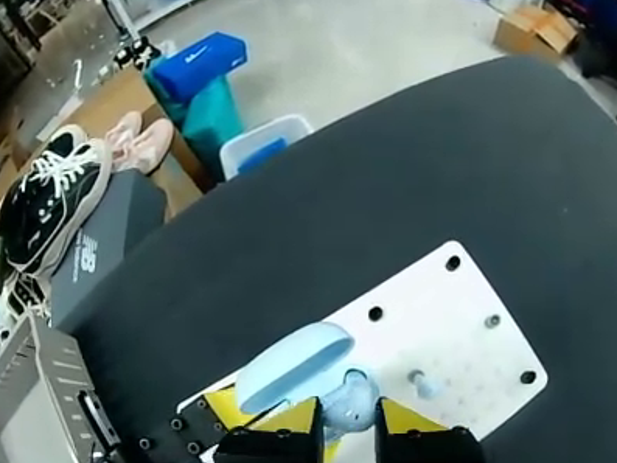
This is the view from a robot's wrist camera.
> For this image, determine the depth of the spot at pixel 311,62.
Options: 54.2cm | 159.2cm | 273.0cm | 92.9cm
159.2cm
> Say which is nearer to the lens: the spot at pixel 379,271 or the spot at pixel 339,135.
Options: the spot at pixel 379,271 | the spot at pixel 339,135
the spot at pixel 379,271
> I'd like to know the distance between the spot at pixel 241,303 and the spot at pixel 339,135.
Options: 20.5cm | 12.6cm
20.5cm
